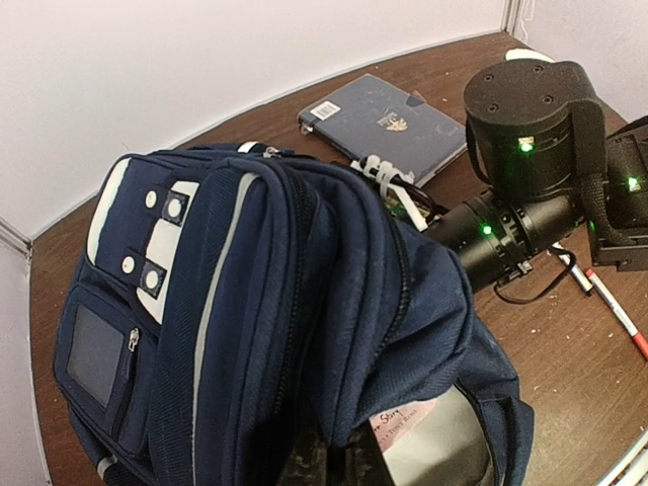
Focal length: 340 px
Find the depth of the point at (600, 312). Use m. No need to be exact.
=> 0.31 m
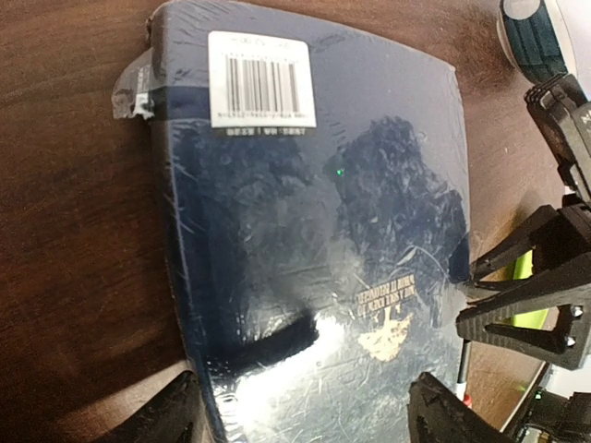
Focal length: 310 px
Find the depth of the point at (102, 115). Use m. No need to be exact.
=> 0.08 m
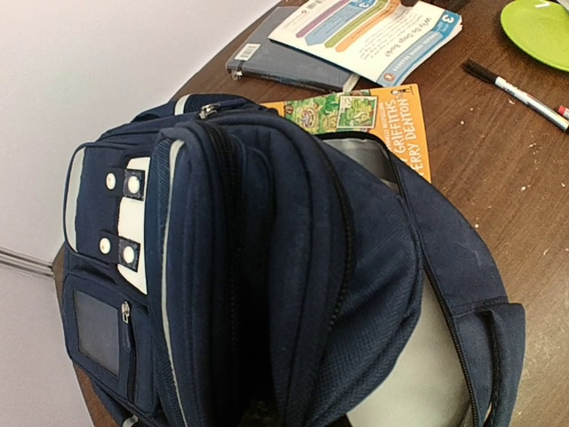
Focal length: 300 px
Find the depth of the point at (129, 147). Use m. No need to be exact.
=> 0.24 m
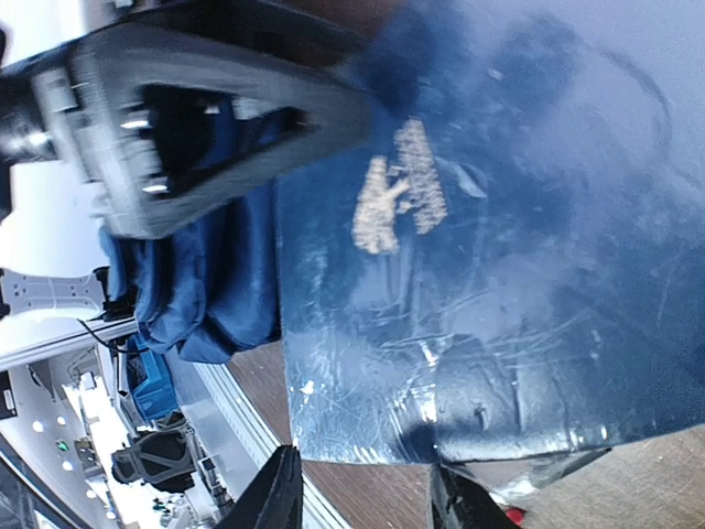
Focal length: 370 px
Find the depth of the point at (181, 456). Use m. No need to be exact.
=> 2.19 m
